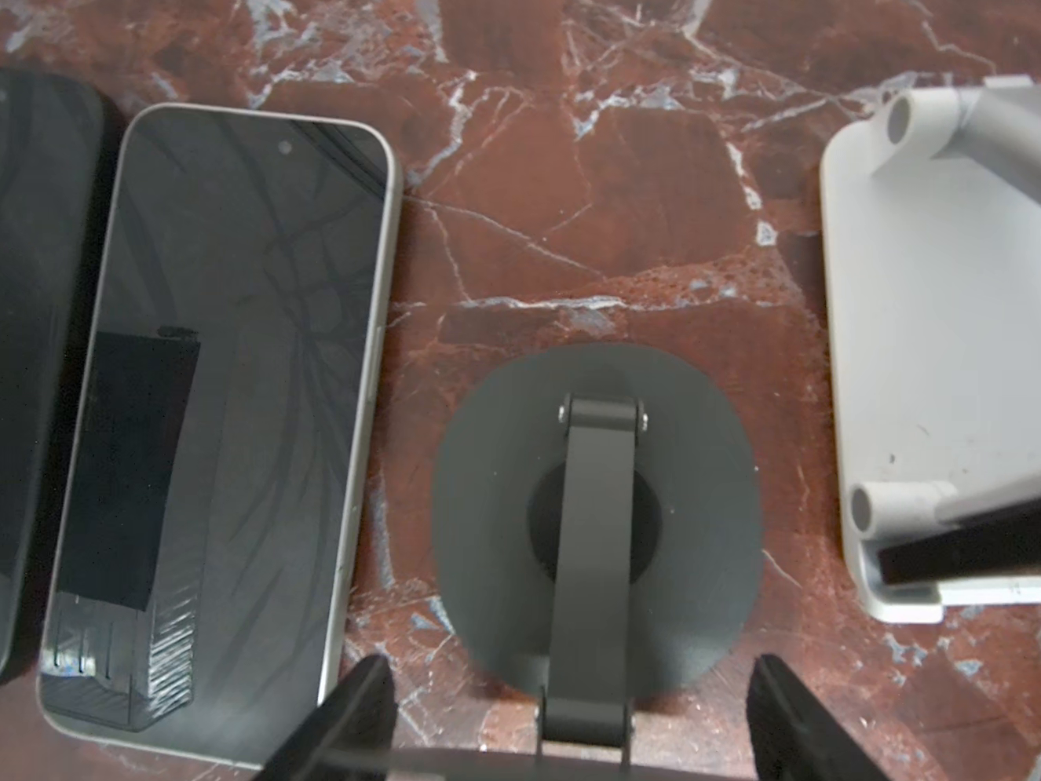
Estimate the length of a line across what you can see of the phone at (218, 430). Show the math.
Physical span ≈ 7.2 cm
Edge pixels: (79, 409), (366, 454)
Span in the image = √((366 - 79)² + (454 - 409)²) = 291 px
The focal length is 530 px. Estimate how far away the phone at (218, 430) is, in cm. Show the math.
Distance from the camera = focal length · physical span / span in the image = 530 · 7.2 / 291 = 13.1 cm
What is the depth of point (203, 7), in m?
0.145
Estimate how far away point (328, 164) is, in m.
0.131
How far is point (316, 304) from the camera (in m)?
0.129
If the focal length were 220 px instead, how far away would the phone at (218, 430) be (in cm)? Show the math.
Distance from the camera = focal length · physical span / span in the image = 220 · 7.2 / 291 = 5.4 cm
